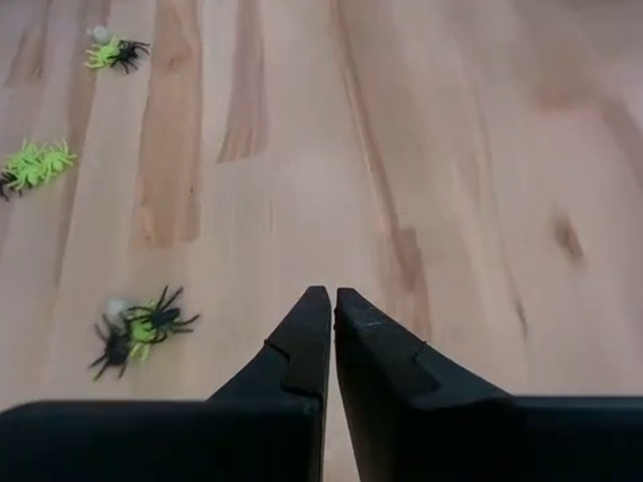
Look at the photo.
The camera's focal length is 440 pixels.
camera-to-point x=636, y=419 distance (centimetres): 4
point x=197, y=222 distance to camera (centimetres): 24
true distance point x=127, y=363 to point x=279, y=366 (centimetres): 17
